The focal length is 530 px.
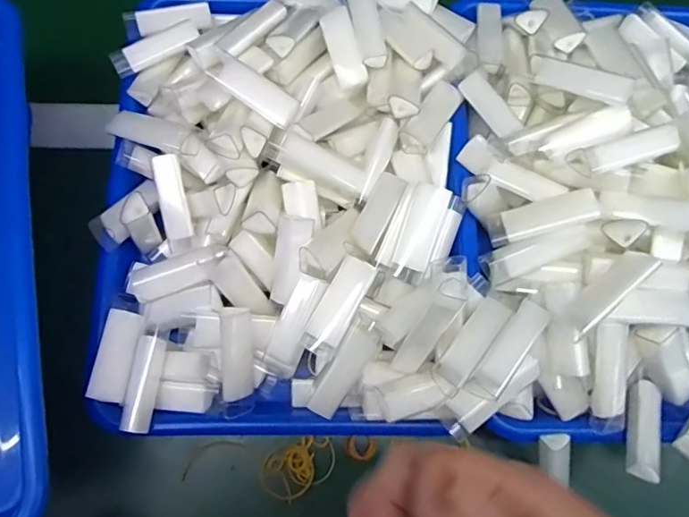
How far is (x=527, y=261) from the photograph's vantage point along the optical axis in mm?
337

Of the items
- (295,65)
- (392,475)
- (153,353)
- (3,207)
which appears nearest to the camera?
(392,475)

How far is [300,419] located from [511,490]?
16.2 centimetres

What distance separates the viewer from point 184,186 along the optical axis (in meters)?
0.34

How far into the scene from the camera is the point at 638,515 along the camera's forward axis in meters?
0.40

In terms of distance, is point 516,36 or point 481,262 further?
point 516,36

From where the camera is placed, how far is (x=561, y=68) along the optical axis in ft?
1.14

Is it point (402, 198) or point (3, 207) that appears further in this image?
point (402, 198)

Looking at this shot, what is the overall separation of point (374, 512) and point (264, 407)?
0.14m

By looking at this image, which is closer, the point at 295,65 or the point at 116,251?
the point at 116,251

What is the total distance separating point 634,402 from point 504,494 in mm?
183

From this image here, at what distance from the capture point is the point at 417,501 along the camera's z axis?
19.2cm

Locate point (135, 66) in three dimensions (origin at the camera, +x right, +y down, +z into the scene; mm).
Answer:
(-151, -138, 370)

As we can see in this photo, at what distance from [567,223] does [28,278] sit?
314 mm

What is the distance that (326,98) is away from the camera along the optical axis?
1.239 ft

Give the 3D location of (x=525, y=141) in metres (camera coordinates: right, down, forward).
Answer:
(0.114, -0.074, 0.341)

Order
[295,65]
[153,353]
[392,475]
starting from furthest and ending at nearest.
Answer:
[295,65] > [153,353] > [392,475]

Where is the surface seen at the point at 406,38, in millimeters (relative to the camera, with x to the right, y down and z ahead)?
(43, -155, 373)

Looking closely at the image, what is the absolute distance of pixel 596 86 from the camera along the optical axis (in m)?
0.34

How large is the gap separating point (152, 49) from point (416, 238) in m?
0.23

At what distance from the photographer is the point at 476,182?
1.148 feet

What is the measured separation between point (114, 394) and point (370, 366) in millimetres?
154

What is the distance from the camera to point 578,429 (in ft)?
1.06
